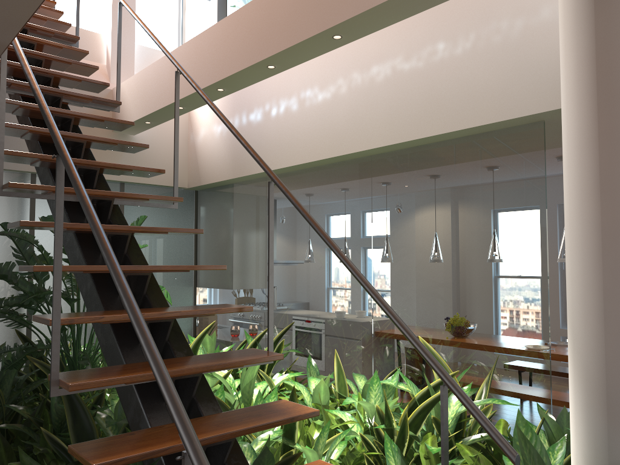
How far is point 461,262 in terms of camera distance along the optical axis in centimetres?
312

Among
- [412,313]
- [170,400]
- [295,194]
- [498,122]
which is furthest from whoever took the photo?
[295,194]

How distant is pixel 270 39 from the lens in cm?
307

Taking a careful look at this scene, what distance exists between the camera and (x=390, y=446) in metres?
2.02

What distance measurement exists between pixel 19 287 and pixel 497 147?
2940mm

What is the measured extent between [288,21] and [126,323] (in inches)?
73.5

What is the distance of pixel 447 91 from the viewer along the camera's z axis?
3064mm

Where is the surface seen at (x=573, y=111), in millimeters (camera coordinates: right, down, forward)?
(855, -392, 1745)

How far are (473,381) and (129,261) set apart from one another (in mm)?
1984

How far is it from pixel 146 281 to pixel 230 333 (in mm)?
2848

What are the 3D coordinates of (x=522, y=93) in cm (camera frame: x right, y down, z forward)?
(108, -71, 273)

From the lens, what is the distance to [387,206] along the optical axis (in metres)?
3.55

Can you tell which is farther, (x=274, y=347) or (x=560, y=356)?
(x=560, y=356)

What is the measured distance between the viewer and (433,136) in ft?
10.3

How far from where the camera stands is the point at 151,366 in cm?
107

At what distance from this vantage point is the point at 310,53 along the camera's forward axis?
3027 mm

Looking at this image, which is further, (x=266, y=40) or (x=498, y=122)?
(x=266, y=40)

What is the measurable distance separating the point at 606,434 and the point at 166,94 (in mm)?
3537

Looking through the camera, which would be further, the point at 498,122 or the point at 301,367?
the point at 301,367

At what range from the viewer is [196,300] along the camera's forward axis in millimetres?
5383

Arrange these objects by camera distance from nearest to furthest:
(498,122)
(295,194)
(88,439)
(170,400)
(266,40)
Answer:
1. (170,400)
2. (88,439)
3. (498,122)
4. (266,40)
5. (295,194)

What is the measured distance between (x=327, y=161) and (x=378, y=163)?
1.45 ft

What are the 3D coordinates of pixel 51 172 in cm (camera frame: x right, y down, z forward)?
(-124, -29, 258)
